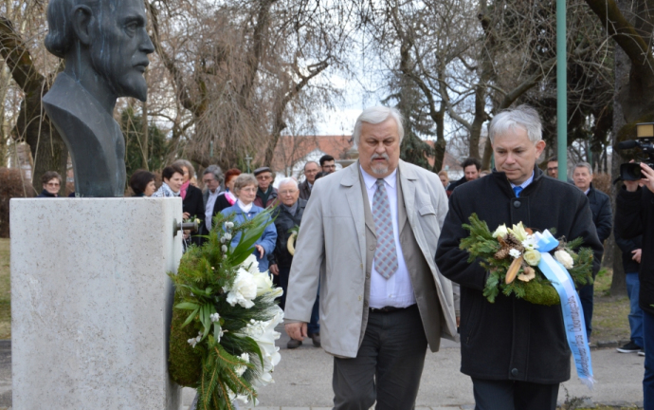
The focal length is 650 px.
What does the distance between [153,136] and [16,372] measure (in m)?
21.3

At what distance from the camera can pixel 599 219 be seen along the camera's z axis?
23.9 ft

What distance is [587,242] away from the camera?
10.9ft

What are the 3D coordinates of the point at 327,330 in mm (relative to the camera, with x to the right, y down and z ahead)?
(3, 690, 3574)

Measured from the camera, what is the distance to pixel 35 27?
294 inches

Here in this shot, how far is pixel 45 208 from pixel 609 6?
7384mm

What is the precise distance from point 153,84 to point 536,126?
9.92 metres

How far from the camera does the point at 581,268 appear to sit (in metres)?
3.12

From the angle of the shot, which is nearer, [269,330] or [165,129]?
[269,330]

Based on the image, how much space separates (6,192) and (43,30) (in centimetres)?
1604

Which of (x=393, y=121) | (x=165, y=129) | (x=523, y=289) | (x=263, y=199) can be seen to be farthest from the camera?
(x=165, y=129)

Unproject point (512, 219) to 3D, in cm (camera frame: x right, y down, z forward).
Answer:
(95, 8, 334)

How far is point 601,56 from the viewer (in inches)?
456

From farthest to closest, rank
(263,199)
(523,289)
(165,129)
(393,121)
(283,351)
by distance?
(165,129) > (263,199) > (283,351) > (393,121) > (523,289)

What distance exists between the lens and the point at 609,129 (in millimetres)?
20184

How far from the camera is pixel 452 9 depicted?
7.94 m

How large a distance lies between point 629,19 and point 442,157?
1412 cm

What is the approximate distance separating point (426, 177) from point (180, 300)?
66.5 inches

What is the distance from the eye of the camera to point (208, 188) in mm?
9542

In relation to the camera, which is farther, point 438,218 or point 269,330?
point 438,218

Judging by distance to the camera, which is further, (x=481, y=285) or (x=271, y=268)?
(x=271, y=268)

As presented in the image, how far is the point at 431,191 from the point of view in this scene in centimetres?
389

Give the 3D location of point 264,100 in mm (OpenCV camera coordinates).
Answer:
(-1149, -1939, 12073)
